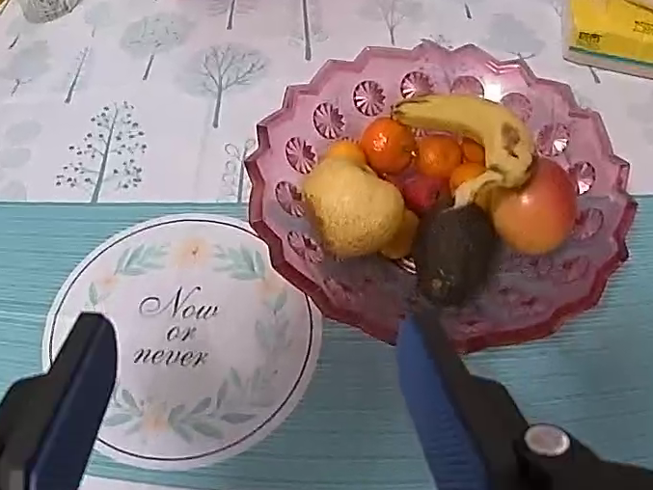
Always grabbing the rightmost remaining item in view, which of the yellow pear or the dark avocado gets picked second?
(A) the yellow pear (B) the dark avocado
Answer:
(A)
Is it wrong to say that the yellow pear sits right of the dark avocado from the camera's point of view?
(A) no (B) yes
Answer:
(B)
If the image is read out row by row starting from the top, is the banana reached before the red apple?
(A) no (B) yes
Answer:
(B)
